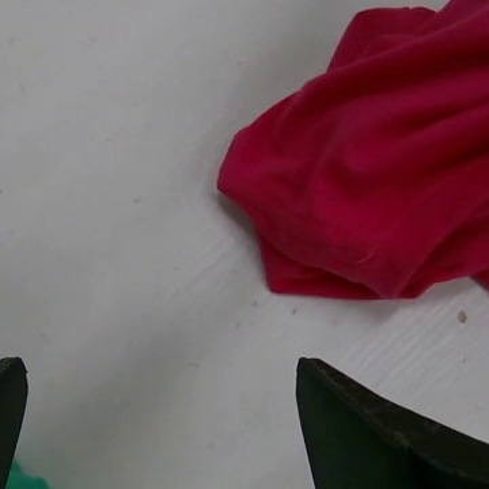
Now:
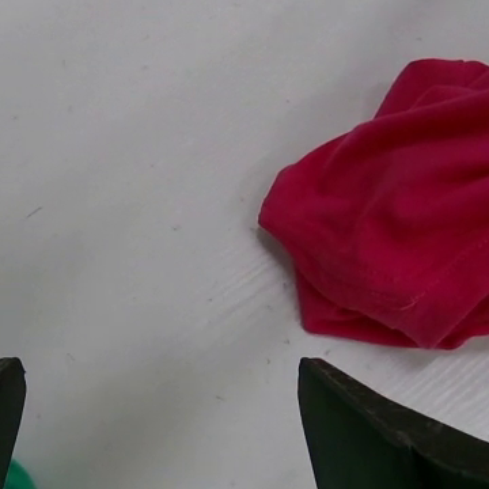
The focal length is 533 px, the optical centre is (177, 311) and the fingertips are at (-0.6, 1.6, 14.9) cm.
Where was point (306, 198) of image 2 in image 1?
[262, 160]
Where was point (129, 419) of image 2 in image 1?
[106, 392]
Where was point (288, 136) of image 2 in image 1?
[241, 98]
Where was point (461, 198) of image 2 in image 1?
[411, 147]
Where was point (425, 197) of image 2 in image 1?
[376, 149]
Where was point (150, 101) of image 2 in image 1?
[102, 73]
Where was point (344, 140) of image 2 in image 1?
[295, 98]
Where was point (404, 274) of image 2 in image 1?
[361, 227]
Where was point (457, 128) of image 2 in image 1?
[403, 76]
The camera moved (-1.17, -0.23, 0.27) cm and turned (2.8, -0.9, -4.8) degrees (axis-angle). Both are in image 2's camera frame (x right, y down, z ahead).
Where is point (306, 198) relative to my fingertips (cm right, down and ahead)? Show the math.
Match in image 1: (262, 160)
Lens distortion: small
Corrected for the turn = (262, 160) rotated by (-2.8, 0.9, 4.8) degrees = (281, 195)
Disparity in x = 281 − 306 = -25 px
Pixels from centre = 281 − 177 = 104 px
Depth = (focal length × move right − pixels from centre × move ahead) / disparity = (533 × (-1.17) − 104 × 0.27) / (-25) = (-623.61 − 28.08) / (-25) = -651.69 / (-25) = 26.1 cm
Right of the camera = (x − centre x) × depth / focal length = (306 − 177) × 26.1 / 533 = 6.3 cm
Down from the camera = (y − centre y) × depth / focal length = (198 − 311) × 26.1 / 533 = -5.5 cm
Offset = (right, down, depth) − fingertips = (6.3, -5.5, 26.1) − (-0.6, 1.6, 14.9) = (6.9, -7.1, 11.2) cm
Between the fingers? no
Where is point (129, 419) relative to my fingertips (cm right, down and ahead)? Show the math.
Match in image 1: (106, 392)
Lens distortion: small
Corrected for the turn = (106, 392) rotated by (-2.8, 0.9, 4.8) degrees = (106, 413)
Disparity in x = 106 − 129 = -23 px
Pixels from centre = 106 − 177 = -71 px
Depth = (focal length × move right − pixels from centre × move ahead) / disparity = (533 × (-1.17) − (-71) × 0.27) / (-23) = (-623.61 − (-19.17)) / (-23) = -604.44 / (-23) = 26.3 cm
Right of the camera = (x − centre x) × depth / focal length = (129 − 177) × 26.3 / 533 = -2.4 cm
Down from the camera = (y − centre y) × depth / focal length = (419 − 311) × 26.3 / 533 = 5.3 cm
Offset = (right, down, depth) − fingertips = (-2.4, 5.3, 26.3) − (-0.6, 1.6, 14.9) = (-1.8, 3.7, 11.4) cm
Between the fingers? no
